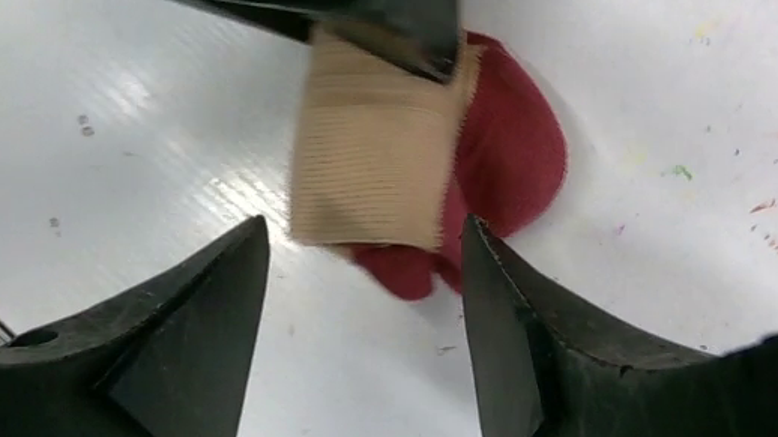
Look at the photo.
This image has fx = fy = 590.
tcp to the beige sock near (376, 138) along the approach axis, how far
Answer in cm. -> 3.3 cm.
